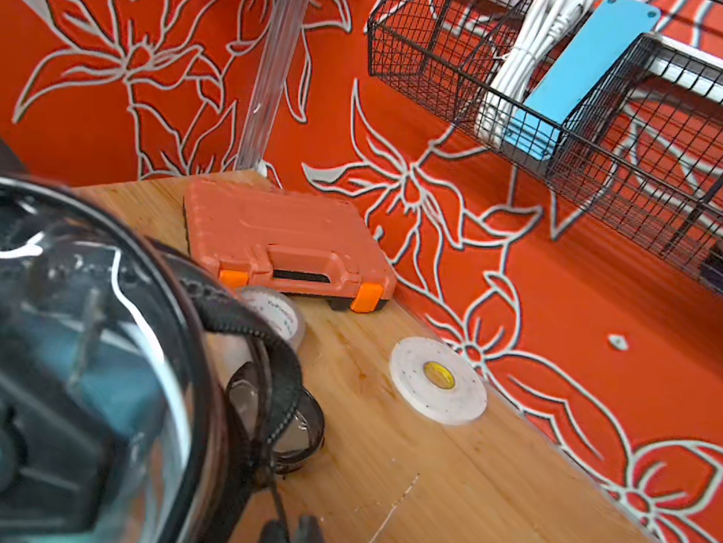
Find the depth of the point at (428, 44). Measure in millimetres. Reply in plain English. In this image, the depth of the point at (428, 44) is roughly 643 millimetres.
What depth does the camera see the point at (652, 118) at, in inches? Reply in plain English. In this image, the depth of the point at (652, 118) is roughly 21.6 inches.
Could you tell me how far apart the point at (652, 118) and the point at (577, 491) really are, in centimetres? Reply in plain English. Measured point to point, the point at (652, 118) and the point at (577, 491) are 38.1 centimetres apart.
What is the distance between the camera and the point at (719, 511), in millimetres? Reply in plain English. From the viewpoint of this photo, the point at (719, 511) is 592 millimetres away.
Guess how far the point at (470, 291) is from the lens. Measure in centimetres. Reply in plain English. The point at (470, 291) lies at roughly 71.6 centimetres from the camera.
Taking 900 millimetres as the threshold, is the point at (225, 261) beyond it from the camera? No
